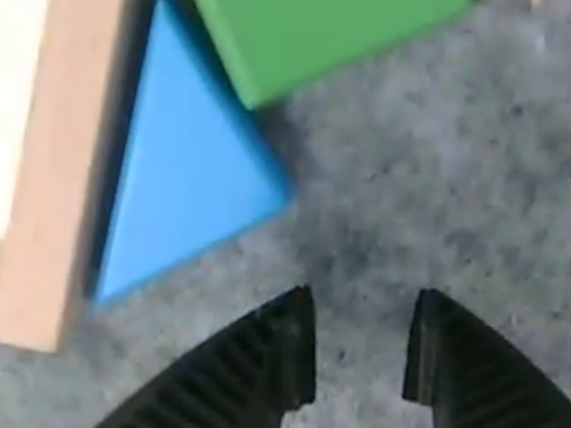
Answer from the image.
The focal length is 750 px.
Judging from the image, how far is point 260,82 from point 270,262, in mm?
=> 33 mm.
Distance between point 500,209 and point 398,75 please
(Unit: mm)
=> 27 mm.
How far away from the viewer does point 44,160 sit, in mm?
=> 114 mm.
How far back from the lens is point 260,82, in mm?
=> 104 mm.
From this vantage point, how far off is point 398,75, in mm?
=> 114 mm.
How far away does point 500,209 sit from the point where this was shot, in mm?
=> 119 mm.
